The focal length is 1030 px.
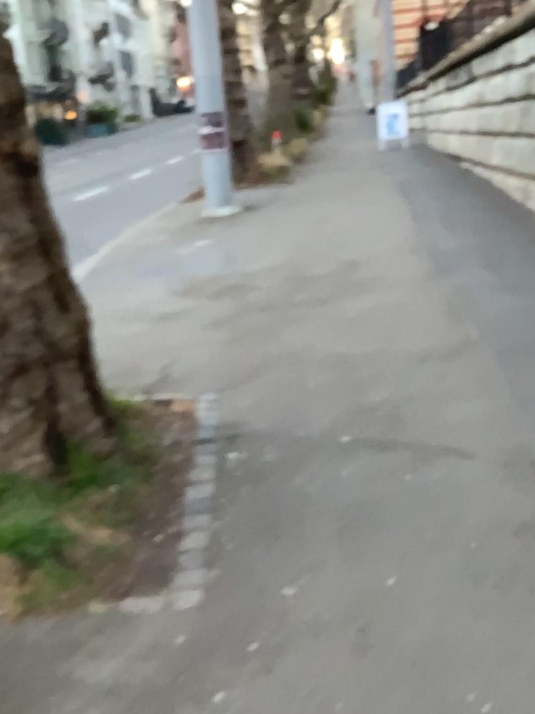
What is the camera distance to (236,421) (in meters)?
4.85

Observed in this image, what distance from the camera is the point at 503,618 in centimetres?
293

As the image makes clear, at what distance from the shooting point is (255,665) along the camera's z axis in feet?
9.31

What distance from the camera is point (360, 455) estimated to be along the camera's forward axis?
429cm

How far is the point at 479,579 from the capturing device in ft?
10.4

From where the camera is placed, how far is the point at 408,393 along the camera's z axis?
4.97m

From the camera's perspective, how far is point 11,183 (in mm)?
3981

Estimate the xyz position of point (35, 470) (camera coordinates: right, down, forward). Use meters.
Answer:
(-0.90, 0.44, 3.97)

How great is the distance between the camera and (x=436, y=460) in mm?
4153

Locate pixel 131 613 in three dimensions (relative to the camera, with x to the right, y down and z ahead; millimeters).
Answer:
(-427, 803, 3206)

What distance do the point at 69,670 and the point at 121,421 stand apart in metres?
2.06

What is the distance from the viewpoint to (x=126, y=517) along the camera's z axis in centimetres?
392

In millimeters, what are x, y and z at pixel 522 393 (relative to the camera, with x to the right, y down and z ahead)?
(1181, 170, 4820)
